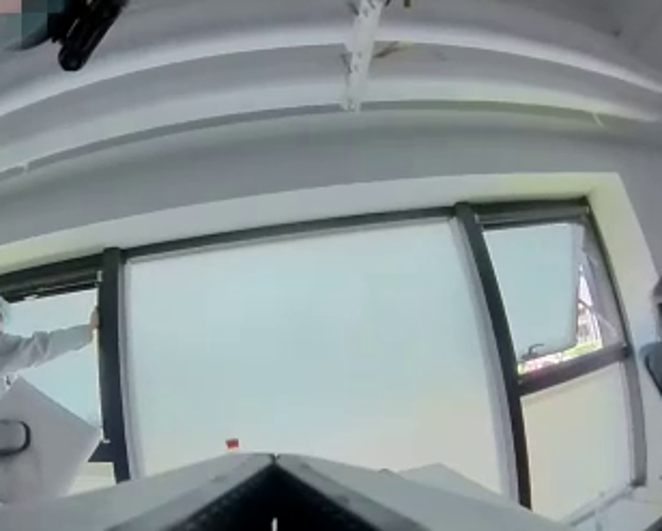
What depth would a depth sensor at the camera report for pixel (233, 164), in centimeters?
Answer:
118 cm
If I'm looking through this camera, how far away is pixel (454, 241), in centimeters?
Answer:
163 cm
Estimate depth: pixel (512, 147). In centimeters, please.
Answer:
144 cm
